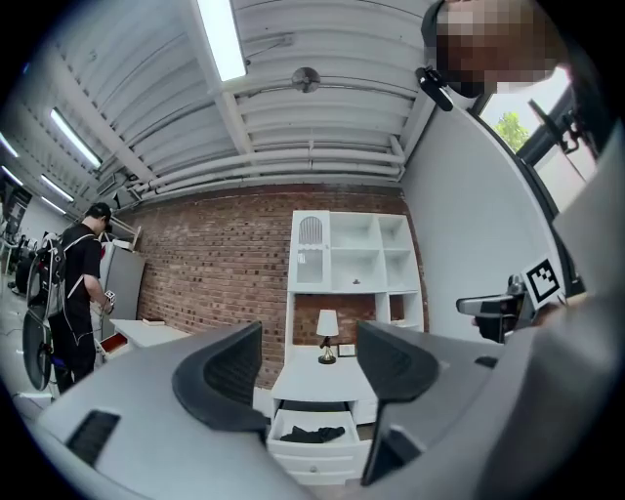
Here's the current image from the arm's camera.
Along the viewing direction, how far away is the point at [301, 346]? Answer in cm. Digits only. 106.1
How far is the point at [349, 188] located from the point at [407, 307]? Answer in cm. Digits only. 141.2
Depth estimate for the point at [293, 386], please. Answer in cm. Digits only. 57.5
what depth is the point at [303, 309] at
Answer in cm. Digits only. 123.8
is the point at [326, 180] behind the point at [412, 314] depth-wise yes
Find the distance between the point at [349, 188] and the camera. Answer in cm. Digits only. 168.5
At what distance from the camera does the point at [407, 307] appear? Answer in cm. Digits only. 106.9
